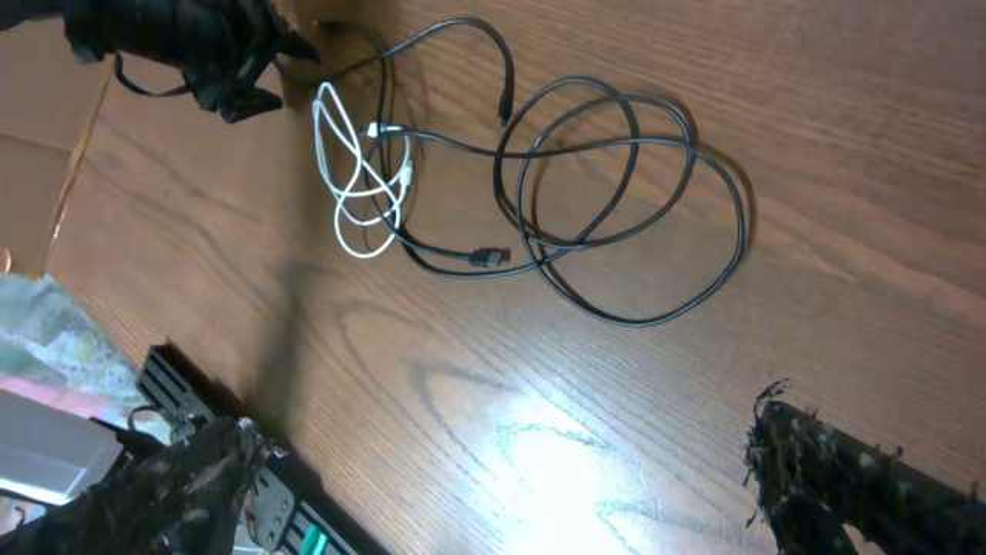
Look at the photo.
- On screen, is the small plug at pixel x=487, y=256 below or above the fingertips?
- The small plug at pixel x=487, y=256 appears above the fingertips in the picture.
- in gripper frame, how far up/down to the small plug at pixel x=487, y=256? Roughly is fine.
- It's 0.09 meters down.
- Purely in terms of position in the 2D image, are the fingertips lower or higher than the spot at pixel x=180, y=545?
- In the 2D image, the fingertips appear higher than the spot at pixel x=180, y=545.
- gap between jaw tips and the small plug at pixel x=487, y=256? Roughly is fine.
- The small plug at pixel x=487, y=256 is 0.34 meters away.
